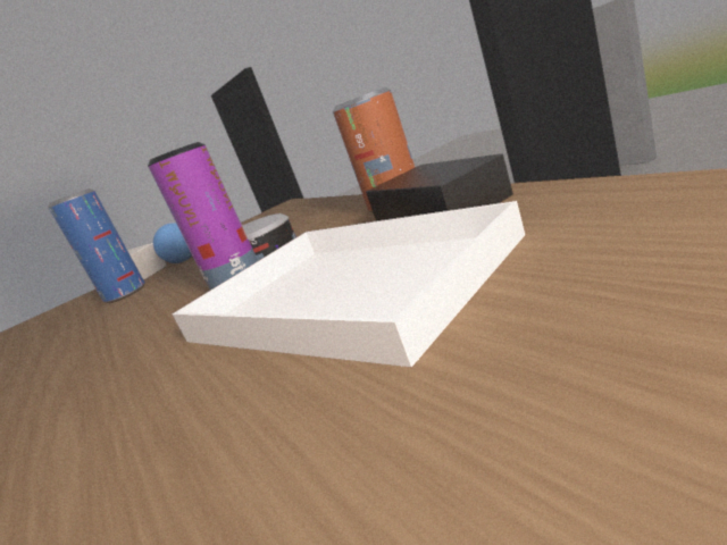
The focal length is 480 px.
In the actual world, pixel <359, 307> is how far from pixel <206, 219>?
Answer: approximately 19.4 centimetres
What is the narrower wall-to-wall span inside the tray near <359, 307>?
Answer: approximately 14.5 centimetres
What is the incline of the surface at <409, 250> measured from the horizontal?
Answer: approximately 0°
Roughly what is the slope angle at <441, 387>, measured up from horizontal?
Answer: approximately 0°
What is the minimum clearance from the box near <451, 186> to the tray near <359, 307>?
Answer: approximately 2.4 centimetres
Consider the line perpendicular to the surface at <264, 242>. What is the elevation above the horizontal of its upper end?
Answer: approximately 0°
